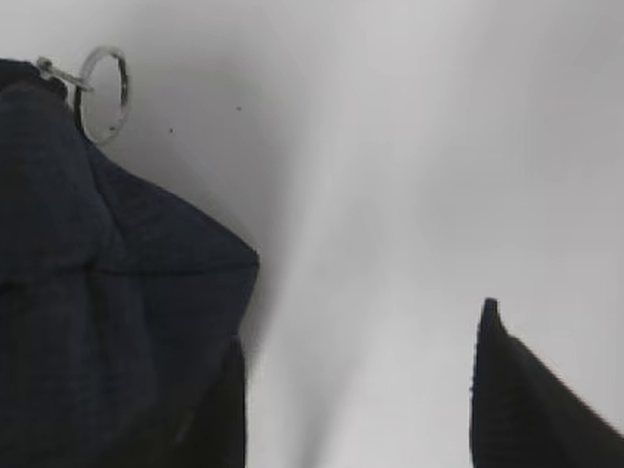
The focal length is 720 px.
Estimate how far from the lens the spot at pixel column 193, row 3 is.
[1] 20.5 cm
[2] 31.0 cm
[2] 31.0 cm
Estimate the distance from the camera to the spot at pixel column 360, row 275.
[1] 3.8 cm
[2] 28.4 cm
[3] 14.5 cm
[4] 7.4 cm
[2] 28.4 cm
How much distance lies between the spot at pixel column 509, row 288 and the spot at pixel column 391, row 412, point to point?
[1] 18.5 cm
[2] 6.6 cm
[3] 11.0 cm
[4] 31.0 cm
[2] 6.6 cm
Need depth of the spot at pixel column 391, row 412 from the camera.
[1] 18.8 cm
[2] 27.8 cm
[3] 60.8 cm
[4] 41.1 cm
[2] 27.8 cm
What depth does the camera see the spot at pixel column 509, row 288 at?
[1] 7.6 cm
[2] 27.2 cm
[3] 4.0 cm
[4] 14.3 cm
[2] 27.2 cm
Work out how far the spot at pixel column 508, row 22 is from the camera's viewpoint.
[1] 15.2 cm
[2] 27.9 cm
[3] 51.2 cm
[2] 27.9 cm
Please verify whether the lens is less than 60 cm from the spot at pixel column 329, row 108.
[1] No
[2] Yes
[2] Yes
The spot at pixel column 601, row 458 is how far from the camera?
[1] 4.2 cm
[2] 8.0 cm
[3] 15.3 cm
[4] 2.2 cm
[2] 8.0 cm
